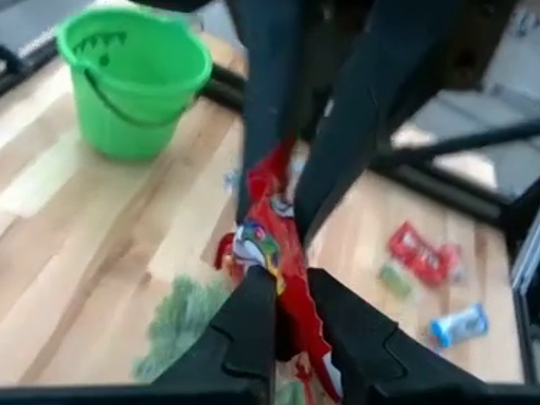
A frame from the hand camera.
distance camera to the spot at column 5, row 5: 211.5 cm
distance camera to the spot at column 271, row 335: 7.3 cm
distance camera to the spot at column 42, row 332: 40.3 cm
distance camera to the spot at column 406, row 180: 71.9 cm
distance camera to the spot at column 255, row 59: 11.0 cm
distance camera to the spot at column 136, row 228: 51.2 cm
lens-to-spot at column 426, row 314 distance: 57.0 cm
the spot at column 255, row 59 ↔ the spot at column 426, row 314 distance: 52.6 cm
